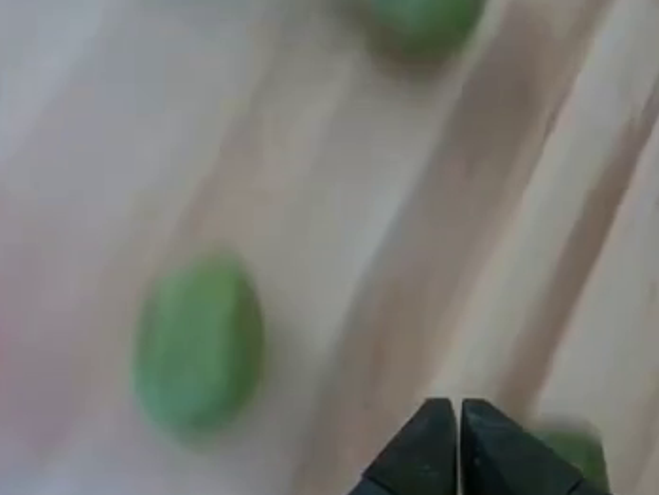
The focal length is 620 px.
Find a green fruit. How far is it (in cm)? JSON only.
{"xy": [197, 368], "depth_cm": 18.8}
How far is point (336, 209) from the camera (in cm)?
24.4
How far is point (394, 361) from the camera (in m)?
0.243
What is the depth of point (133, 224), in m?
0.224
